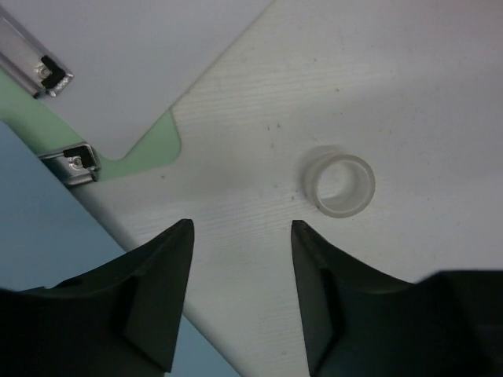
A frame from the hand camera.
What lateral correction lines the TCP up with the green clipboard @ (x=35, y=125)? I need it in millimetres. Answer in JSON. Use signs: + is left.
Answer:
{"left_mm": 146}
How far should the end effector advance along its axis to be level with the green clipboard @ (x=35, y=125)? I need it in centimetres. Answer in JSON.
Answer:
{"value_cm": 8.8}
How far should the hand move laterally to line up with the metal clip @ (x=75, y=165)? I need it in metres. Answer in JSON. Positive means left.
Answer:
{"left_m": 0.121}
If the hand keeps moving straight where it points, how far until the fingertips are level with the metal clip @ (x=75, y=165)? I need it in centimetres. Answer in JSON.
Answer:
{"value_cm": 7.1}
